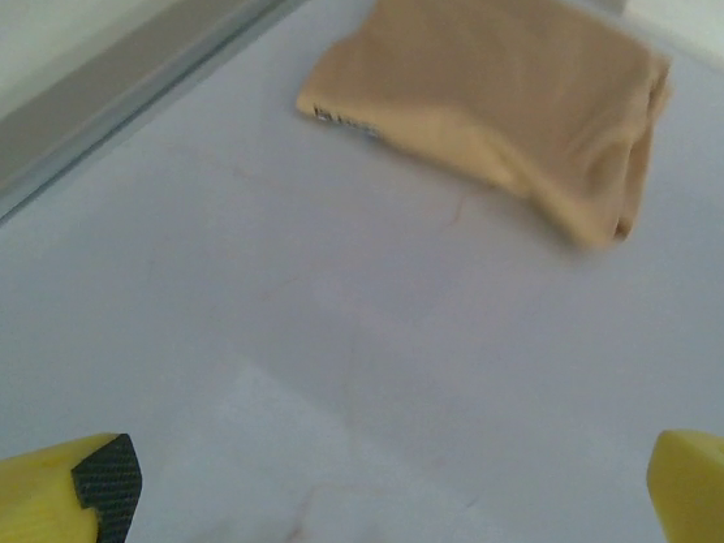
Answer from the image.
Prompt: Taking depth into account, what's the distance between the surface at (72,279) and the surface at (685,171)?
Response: Roughly 0.399m

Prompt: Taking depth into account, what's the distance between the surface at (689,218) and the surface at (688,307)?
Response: Roughly 0.074m

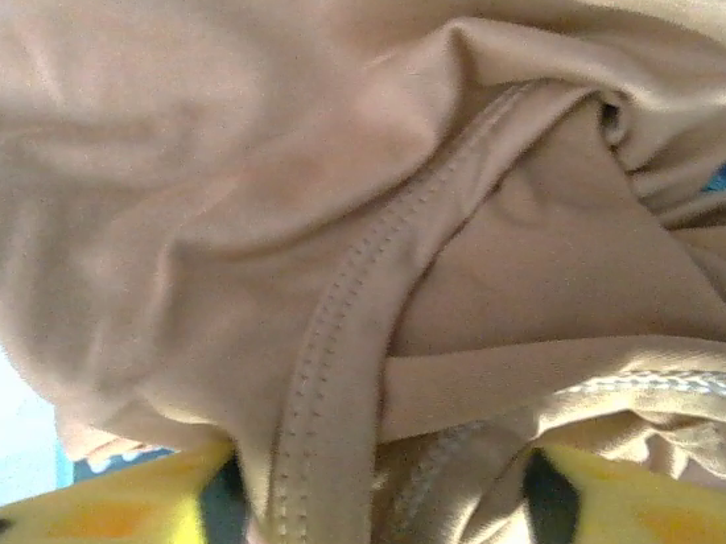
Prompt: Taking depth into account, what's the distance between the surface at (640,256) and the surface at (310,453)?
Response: Roughly 0.080m

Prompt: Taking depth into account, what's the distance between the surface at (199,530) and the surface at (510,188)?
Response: Roughly 0.092m

